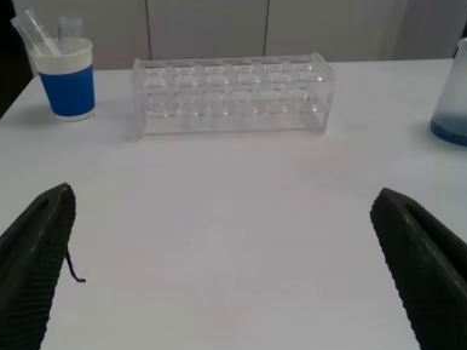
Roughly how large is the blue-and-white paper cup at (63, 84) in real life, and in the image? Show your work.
Actual size ≈ 10.4 cm
Edge pixels: (61, 40), (66, 120)
Apparent size = √((66 - 61)² + (120 - 40)²) = 80 px
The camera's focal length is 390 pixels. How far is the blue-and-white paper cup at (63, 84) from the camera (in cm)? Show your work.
Distance from the camera = focal length × actual size / apparent size = 390 × 10.4 / 80 = 50.7 cm
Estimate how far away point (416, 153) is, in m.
0.446
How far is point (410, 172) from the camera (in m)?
0.418
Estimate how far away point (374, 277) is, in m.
0.311
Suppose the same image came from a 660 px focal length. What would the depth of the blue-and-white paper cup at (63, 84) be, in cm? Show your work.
Distance from the camera = focal length × actual size / apparent size = 660 × 10.4 / 80 = 85.8 cm
